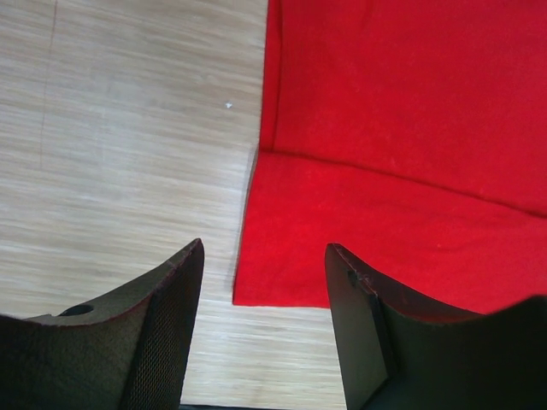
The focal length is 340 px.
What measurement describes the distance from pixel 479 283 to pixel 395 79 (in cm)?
20.2

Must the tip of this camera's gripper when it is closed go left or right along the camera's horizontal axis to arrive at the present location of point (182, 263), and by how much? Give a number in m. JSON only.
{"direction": "left", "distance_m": 0.027}

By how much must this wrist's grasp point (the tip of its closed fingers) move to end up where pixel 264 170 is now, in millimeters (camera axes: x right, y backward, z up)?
(-3, -80, 43)

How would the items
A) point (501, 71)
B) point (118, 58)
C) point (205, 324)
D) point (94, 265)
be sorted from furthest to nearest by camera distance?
1. point (205, 324)
2. point (94, 265)
3. point (501, 71)
4. point (118, 58)

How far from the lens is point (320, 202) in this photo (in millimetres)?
245

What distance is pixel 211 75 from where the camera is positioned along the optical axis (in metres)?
0.204

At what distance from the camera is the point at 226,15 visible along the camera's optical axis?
191 mm

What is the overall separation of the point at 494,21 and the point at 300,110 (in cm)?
13.1

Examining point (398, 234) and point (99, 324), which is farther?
point (398, 234)

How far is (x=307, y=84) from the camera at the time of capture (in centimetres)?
21.0

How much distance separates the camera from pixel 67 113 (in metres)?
0.205

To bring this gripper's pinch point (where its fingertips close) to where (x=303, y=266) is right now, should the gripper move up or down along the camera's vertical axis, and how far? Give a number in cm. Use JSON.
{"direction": "down", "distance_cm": 2.9}

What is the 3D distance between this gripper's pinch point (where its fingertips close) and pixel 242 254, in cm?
11.3

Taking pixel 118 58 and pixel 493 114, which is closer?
pixel 118 58

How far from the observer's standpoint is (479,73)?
0.218 m

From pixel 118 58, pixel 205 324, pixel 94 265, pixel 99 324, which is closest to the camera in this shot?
pixel 99 324

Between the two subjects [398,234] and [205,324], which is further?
[205,324]

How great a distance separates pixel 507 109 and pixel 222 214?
0.213m

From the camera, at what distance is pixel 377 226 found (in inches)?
10.24

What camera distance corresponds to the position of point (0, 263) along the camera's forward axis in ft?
0.804

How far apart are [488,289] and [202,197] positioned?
26.7 centimetres

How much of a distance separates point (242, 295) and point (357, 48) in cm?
19.8

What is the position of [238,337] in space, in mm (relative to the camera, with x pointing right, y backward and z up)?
(-33, -303, -119)

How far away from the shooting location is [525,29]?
20.9cm

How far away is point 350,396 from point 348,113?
0.555 ft

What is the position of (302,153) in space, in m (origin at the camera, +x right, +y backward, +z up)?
(0.019, -0.229, 0.036)

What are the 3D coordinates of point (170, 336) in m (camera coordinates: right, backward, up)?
(-0.030, -0.096, -0.037)
